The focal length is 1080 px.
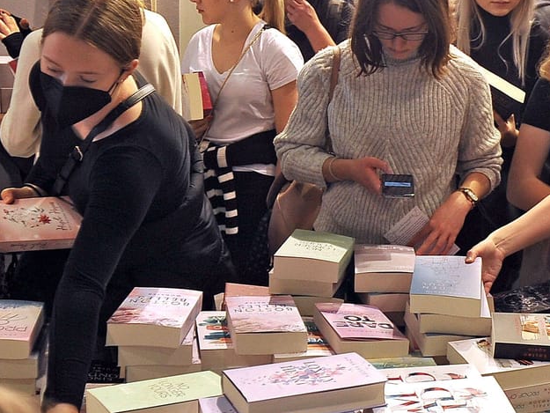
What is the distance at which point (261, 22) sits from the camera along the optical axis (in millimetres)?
4067

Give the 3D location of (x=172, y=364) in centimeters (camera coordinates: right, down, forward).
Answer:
(-21, 32, 229)

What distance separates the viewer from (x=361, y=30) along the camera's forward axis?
293 centimetres

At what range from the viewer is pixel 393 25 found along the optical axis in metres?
2.90

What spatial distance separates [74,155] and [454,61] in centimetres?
110

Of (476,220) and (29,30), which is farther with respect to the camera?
(29,30)

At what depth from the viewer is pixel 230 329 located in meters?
2.32

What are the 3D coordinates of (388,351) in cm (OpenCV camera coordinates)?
(25, 31, 234)

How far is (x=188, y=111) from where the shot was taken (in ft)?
12.8

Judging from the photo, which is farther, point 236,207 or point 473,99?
point 236,207

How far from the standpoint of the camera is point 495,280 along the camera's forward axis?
3.16 m

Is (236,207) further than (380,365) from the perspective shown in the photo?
Yes

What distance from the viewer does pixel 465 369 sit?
2.17m

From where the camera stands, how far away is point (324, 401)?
187 centimetres

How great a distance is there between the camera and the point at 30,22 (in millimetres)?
5576

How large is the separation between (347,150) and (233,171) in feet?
3.21

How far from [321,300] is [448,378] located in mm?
511

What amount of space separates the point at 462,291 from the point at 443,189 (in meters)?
0.66

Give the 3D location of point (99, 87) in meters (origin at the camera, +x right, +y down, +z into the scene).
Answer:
(-0.40, -0.27, 2.50)

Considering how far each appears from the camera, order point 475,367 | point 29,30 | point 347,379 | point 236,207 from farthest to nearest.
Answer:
point 29,30, point 236,207, point 475,367, point 347,379

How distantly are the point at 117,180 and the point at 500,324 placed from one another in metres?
0.90

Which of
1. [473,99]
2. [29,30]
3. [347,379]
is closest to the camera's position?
[347,379]

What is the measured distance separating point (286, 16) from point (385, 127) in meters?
1.65
